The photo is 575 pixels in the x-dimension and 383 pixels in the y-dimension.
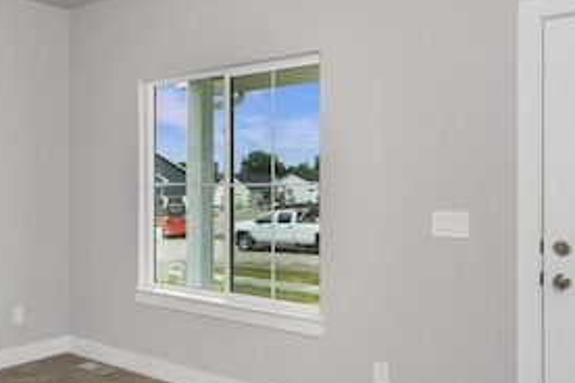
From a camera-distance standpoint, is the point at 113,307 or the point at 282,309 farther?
the point at 113,307

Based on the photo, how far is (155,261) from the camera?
14.5 feet

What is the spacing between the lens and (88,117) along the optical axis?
15.3 feet

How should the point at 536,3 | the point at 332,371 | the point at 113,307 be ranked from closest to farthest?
the point at 536,3 → the point at 332,371 → the point at 113,307

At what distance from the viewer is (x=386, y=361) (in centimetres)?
325

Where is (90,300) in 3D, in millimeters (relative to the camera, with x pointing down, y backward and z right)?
(836, -4641, -1514)

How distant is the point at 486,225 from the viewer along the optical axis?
297 centimetres

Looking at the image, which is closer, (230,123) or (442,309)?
(442,309)

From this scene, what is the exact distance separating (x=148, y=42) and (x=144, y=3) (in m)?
0.29

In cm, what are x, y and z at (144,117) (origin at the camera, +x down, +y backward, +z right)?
(-53, -439, -103)

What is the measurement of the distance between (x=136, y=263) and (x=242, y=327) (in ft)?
3.39

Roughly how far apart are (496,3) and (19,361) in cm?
386

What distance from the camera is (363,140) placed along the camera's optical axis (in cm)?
333

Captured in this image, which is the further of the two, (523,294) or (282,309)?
(282,309)

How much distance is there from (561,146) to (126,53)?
295 cm

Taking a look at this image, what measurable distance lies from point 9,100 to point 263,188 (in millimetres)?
2037

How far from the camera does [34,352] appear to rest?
451cm

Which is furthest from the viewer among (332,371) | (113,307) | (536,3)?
(113,307)

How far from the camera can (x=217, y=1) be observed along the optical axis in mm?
3896

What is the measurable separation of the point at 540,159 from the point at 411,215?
64 centimetres

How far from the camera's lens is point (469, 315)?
301cm

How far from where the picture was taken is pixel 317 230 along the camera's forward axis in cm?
356

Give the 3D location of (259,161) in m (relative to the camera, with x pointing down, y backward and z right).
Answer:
(-0.19, -3.89, -0.19)
